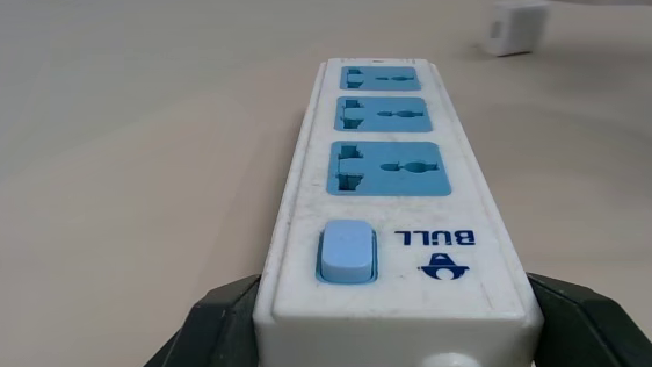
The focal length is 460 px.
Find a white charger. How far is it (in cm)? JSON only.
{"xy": [519, 28], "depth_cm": 35.1}
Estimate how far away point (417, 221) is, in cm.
11.1
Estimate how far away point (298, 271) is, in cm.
9.6
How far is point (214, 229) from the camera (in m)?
0.17
